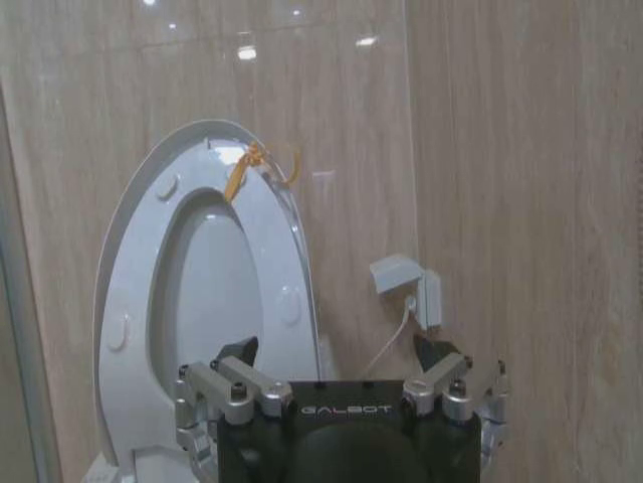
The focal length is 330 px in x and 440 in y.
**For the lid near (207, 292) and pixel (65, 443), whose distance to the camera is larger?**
Pixel (65, 443)

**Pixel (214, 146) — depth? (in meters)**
0.601m

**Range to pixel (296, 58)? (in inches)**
33.3in

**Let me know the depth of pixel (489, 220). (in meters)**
0.523m

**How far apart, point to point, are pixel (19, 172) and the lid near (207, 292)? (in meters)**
0.666m

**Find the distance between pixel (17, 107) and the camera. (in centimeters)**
85.2cm

